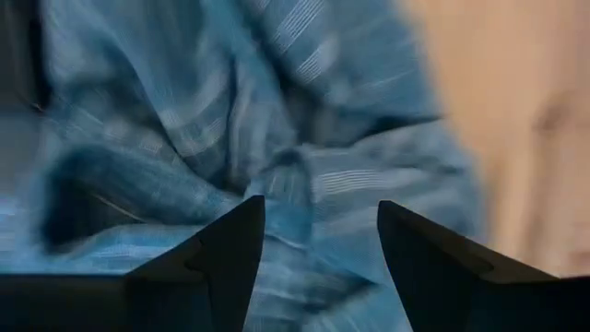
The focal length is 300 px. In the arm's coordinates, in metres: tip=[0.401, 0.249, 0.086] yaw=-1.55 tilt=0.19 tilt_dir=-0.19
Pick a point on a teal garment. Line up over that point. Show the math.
Teal garment: pixel (230, 100)
Going straight down, the gripper lands at: (310, 184)
Gap right in the picture ≈ -0.043 m
Gap up in the picture ≈ 0.045 m
Picture right, in the arm's axes = (cos(yaw), sin(yaw)) = (cos(-1.55), sin(-1.55)) = (0.021, -1.000)
Picture up, in the arm's axes = (-sin(yaw), cos(yaw)) = (1.000, 0.021)
Move = gap right × picture right + gap up × picture up = -0.043 × (0.021, -1.000) + 0.045 × (1.000, 0.021) = (0.044, 0.044) m
Goal = tip + move = (0.401, 0.249) + (0.044, 0.044) = (0.445, 0.293) m
Distance to move = √(0.044² + 0.044²) = 0.062 m
Lined up to begin with (within 0.02 m)? 0.062 ≥ 0.02, so no
